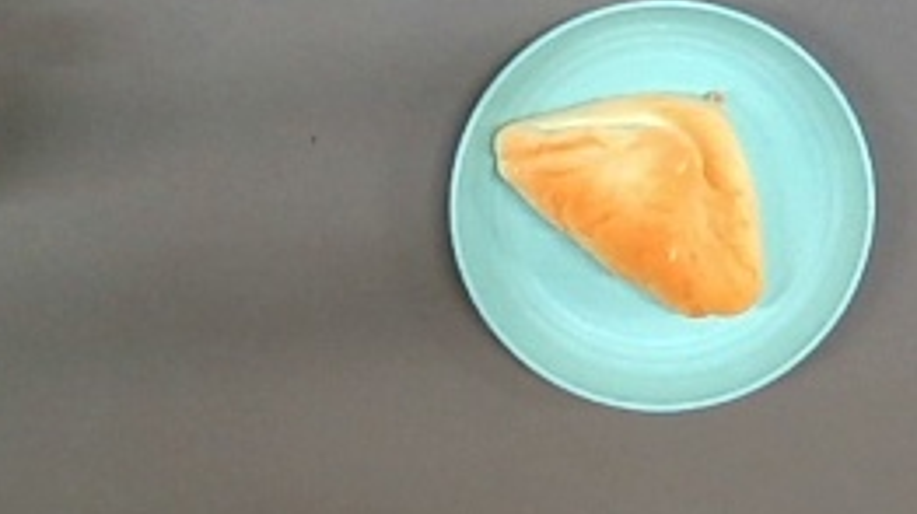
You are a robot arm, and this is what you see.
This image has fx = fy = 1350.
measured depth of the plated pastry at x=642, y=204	617 millimeters
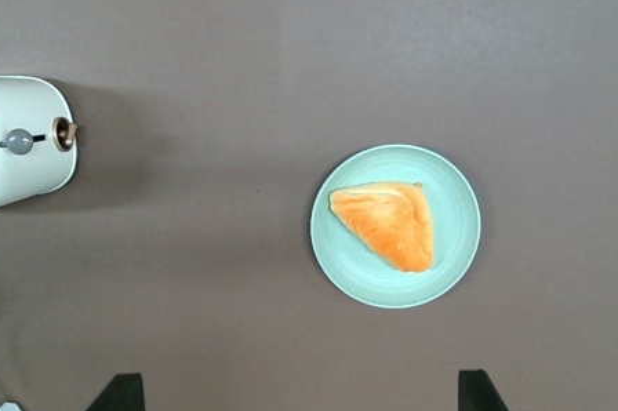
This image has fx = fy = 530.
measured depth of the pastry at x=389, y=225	609 millimeters
